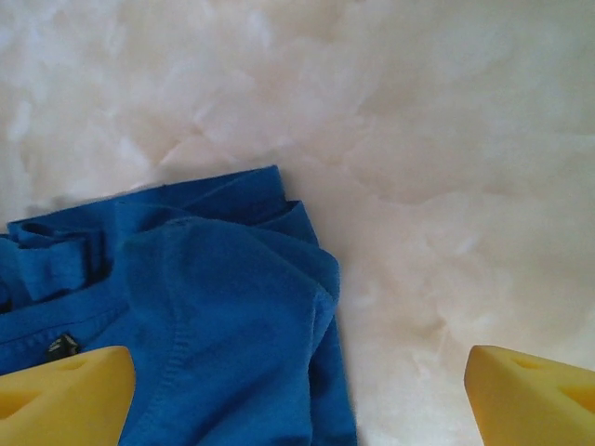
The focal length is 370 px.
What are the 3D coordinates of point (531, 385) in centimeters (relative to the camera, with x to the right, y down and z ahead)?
(4.5, 3.1, 7.0)

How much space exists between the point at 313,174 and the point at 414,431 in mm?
103

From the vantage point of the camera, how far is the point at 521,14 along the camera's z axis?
0.394ft

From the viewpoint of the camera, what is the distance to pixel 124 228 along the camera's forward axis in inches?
6.01

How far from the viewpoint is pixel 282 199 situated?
5.82 inches

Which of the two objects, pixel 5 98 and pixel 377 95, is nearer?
pixel 377 95

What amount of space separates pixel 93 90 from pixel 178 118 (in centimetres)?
6.0

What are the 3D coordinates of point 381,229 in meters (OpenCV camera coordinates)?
(0.031, 0.001, 0.137)

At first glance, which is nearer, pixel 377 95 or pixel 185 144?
pixel 377 95

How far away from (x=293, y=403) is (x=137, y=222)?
0.309 ft

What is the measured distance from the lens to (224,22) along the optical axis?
162 mm

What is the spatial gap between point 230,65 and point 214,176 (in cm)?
4.9

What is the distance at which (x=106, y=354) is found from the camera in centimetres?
8.3

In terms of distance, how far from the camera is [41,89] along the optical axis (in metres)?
0.206

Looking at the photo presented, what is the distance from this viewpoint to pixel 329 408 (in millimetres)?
139

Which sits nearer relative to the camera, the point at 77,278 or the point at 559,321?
the point at 559,321

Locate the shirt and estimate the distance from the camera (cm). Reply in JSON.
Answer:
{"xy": [186, 307], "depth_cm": 12.3}

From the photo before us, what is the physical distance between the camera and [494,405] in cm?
8.2
